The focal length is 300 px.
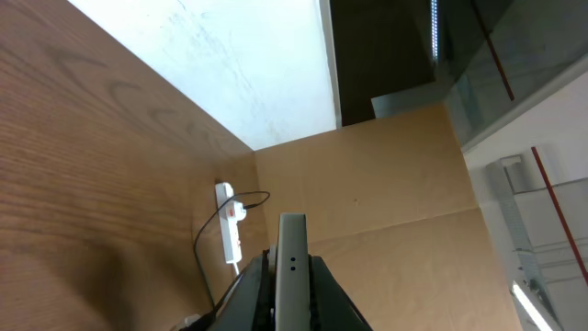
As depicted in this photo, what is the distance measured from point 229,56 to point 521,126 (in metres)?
1.83

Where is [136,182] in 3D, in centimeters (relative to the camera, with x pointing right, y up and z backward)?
(-26.3, -2.7, -48.8)

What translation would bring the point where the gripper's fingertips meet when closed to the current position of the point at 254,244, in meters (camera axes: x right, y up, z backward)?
(-0.135, -0.222, -0.882)

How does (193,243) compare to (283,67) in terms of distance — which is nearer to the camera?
(193,243)

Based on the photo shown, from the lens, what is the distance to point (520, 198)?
280.8 cm

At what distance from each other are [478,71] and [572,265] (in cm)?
188.0

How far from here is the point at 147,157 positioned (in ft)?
1.75

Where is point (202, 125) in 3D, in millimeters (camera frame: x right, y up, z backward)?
(-254, 109, -807)

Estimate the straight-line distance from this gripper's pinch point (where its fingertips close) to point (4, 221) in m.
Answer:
0.34

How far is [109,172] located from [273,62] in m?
0.41

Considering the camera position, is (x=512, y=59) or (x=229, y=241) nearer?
(x=229, y=241)

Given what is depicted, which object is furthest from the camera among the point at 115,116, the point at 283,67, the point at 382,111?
the point at 382,111

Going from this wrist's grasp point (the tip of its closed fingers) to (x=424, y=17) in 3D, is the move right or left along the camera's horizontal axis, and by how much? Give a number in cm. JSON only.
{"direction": "right", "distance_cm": 32.0}

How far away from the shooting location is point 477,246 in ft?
3.20

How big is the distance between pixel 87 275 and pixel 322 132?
92.9 cm

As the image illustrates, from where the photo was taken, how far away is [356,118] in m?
1.14

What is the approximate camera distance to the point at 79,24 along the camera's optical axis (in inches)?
17.44

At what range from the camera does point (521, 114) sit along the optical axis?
1.54 metres

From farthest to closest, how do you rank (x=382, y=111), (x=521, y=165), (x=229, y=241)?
(x=521, y=165)
(x=382, y=111)
(x=229, y=241)

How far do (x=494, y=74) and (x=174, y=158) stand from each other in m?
3.08

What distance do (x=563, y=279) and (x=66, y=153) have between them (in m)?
3.57

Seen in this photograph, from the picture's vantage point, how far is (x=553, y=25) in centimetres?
184.4

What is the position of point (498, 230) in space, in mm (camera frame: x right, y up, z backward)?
(2041, -652, -2990)

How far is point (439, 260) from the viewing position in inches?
39.02

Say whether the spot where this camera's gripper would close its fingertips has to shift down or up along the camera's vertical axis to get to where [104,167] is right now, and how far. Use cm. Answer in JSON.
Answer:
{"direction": "up", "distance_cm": 3.1}

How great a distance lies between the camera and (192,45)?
1.896 feet
